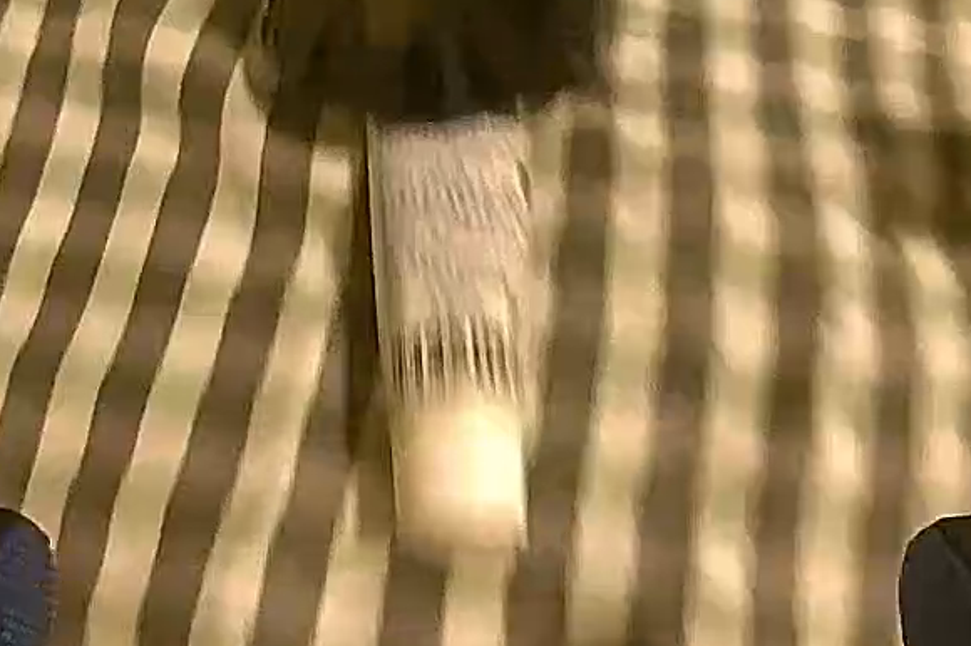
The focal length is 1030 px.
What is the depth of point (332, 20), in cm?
18.3
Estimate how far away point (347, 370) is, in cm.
16.9
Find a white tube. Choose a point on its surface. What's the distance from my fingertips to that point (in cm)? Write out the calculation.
Where the fingertips would meet: pixel (473, 495), depth ≈ 13.1 cm
White tube: pixel (444, 188), depth ≈ 17.4 cm
Ahead = object depth − fingertip depth = 17.4 − 13.1 = 4.3 cm
Right of the fingertips ≈ -0.5 cm
Down from the fingertips ≈ -4.1 cm
Total distance = √(ahead² + right² + down²) = √(4.3² + (-0.5)² + (-4.1)²) = 6.0 cm
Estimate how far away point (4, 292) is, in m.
0.178
